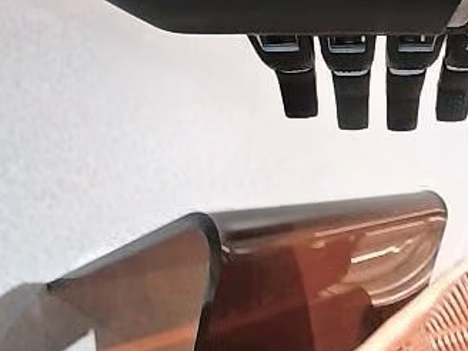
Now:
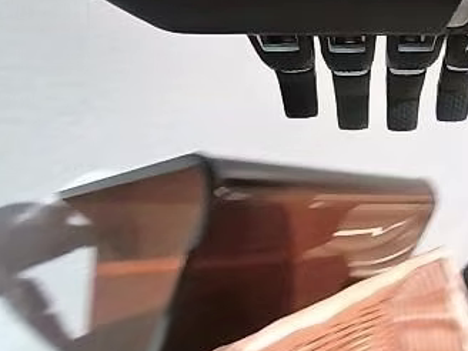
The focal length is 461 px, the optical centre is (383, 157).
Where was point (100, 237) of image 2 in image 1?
[102, 322]
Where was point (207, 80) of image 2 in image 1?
[185, 135]
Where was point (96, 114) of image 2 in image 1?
[75, 193]
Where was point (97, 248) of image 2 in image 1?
[101, 334]
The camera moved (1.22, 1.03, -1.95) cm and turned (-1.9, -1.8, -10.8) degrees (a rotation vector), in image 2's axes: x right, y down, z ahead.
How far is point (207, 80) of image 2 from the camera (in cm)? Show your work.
In image 1: (185, 135)
Lens distortion: small
Corrected for the turn = (185, 135) rotated by (1.9, 1.8, 10.8) degrees = (210, 85)
Disparity in y = 85 - 80 = 5 px, too small to triangulate
Estimated depth ≈ 70.7 cm
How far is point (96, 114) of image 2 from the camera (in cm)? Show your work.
In image 1: (75, 193)
Lens distortion: small
Corrected for the turn = (75, 193) rotated by (1.9, 1.8, 10.8) degrees = (96, 121)
Disparity in y = 121 - 114 = 7 px, too small to triangulate
Estimated depth ≈ 57.5 cm
